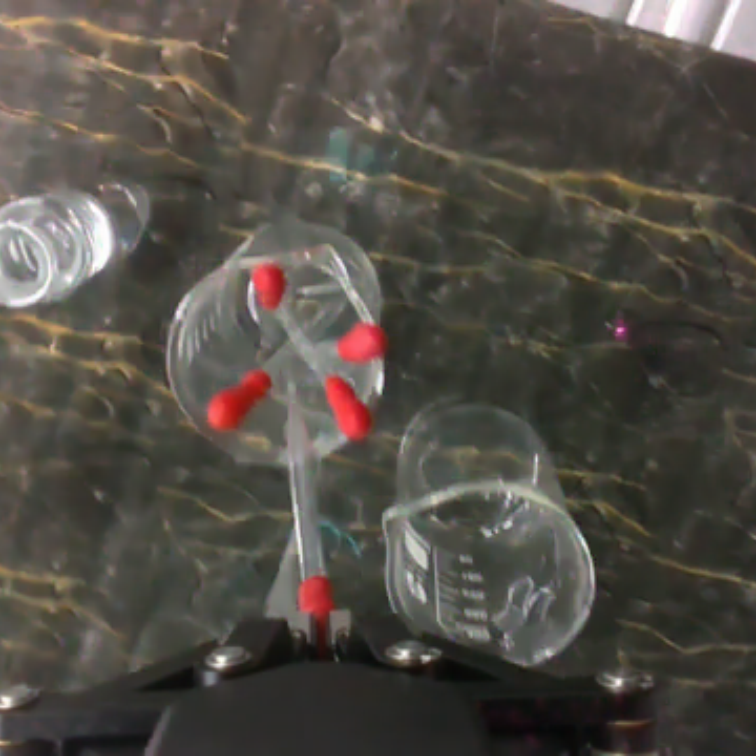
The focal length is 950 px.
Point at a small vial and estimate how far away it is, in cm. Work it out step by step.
Location: (57, 234)
Edges: (50, 194), (70, 293)
Size in pixels = √((70 − 50)² + (293 − 194)²) = 101 px
Real size ≈ 4.7 cm
Distance from the camera = focal length × real size ÷ size in pixels = 950 × 4.7 ÷ 101 = 44.2 cm
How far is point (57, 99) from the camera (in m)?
0.410
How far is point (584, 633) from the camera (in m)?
0.476
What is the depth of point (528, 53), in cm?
39.4
